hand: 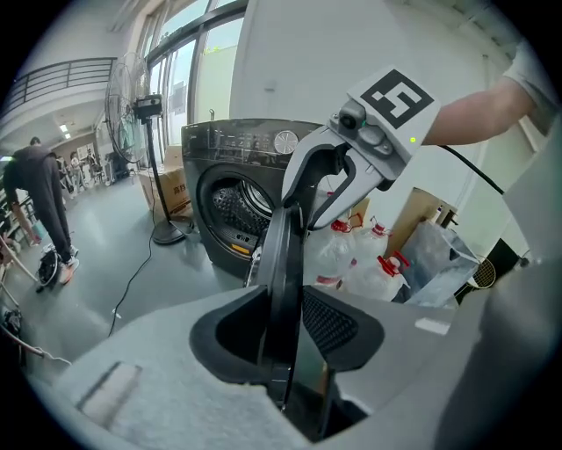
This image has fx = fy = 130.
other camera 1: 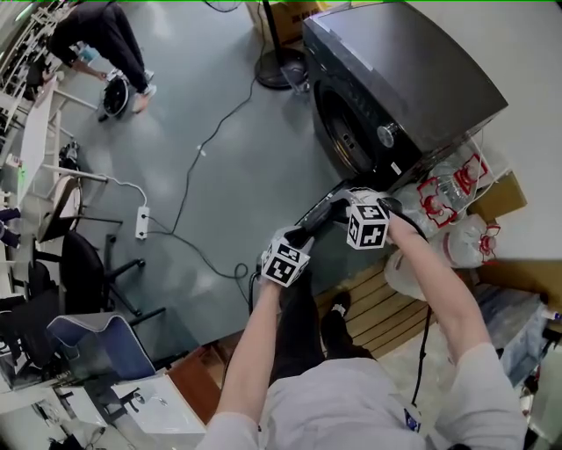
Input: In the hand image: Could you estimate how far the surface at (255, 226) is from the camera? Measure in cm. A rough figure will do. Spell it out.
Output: sixty-four centimetres
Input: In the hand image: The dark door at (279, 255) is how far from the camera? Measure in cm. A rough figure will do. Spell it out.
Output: twelve centimetres
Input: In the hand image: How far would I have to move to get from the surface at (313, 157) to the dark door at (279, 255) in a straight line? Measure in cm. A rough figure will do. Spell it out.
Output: twelve centimetres
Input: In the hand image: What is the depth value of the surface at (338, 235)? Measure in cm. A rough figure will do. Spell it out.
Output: fifty-six centimetres
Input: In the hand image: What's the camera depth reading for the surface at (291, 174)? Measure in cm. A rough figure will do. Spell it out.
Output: sixteen centimetres
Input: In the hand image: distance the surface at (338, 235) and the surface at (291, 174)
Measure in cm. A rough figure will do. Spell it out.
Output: forty-eight centimetres
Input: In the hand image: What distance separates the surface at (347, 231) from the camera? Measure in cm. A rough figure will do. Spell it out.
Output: fifty-six centimetres
